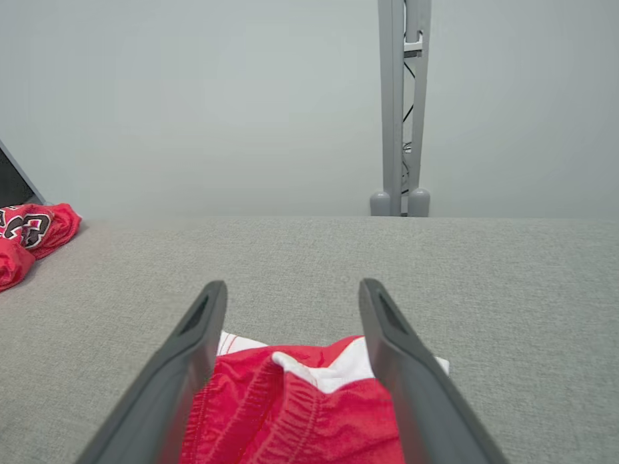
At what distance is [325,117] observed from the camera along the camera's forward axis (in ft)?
1.94

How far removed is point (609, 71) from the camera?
46.2 centimetres

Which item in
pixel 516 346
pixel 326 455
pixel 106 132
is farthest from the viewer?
pixel 106 132

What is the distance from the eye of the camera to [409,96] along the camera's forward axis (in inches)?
21.54

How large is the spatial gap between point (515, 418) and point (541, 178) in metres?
0.51

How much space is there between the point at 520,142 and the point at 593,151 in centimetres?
10.8

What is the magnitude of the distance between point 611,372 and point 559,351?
0.03 metres

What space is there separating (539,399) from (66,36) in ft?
2.81

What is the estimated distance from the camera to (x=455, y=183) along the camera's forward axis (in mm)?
628

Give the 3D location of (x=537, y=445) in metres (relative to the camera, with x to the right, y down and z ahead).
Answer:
(0.126, 0.118, 0.184)

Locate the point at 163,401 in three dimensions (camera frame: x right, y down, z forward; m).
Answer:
(-0.029, 0.034, 0.063)

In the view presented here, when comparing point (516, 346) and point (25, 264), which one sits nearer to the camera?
point (516, 346)

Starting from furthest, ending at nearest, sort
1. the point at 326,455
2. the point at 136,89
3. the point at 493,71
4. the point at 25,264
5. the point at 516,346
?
the point at 136,89
the point at 493,71
the point at 25,264
the point at 516,346
the point at 326,455

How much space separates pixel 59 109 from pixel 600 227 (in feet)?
3.14

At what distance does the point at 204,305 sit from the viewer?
9.1 cm

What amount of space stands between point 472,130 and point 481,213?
0.17m

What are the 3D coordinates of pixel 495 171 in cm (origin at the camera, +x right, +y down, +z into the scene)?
(32.3, -10.6, 59.4)

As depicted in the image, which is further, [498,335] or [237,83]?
[237,83]

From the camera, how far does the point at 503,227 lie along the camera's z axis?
352 millimetres

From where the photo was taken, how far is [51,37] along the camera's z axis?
1.947 feet

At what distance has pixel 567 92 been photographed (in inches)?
19.31

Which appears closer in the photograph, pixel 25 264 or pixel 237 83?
pixel 25 264

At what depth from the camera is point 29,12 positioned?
1.862ft
